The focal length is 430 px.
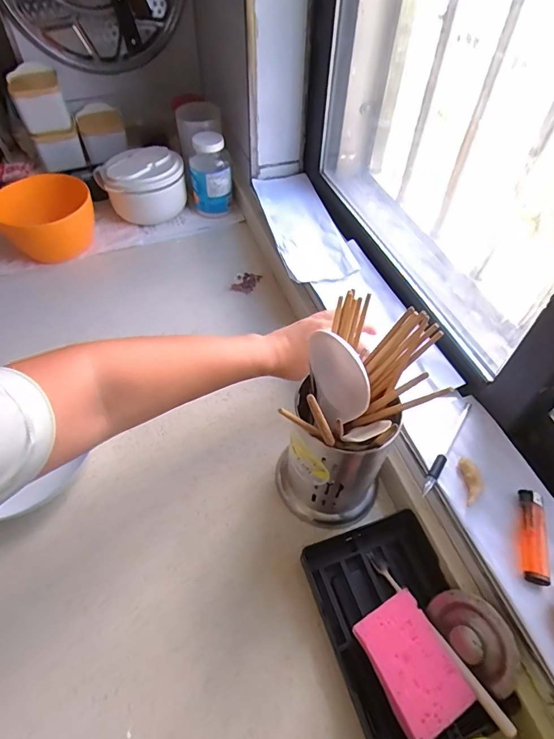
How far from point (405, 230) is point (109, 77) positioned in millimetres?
726

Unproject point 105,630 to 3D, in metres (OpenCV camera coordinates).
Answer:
(-0.171, 0.260, 0.426)

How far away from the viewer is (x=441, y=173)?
781 mm

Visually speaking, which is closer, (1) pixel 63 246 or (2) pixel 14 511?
(2) pixel 14 511

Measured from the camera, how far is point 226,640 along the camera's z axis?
422mm

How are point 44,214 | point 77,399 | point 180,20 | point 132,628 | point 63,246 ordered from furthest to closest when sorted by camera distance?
point 180,20 → point 63,246 → point 44,214 → point 132,628 → point 77,399

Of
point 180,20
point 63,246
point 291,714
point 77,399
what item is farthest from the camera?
point 180,20

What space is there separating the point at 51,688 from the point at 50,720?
0.024m

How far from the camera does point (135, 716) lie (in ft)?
1.267

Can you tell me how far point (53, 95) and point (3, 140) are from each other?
0.553 feet

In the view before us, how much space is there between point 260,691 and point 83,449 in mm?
283

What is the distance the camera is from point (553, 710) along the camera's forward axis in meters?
0.348

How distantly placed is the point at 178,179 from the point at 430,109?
1.448ft

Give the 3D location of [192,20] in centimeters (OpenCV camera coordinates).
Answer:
(-18.6, -77.0, 94.0)

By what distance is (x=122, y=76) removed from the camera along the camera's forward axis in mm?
944

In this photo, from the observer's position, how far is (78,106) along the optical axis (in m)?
0.914

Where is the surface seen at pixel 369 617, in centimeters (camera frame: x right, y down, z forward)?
(8.4, 22.4, 38.6)

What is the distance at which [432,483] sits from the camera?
0.423 metres

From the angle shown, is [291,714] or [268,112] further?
[268,112]

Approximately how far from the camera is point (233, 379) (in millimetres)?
437

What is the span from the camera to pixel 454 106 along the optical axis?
685 millimetres

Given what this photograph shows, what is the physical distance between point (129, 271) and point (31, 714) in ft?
2.172
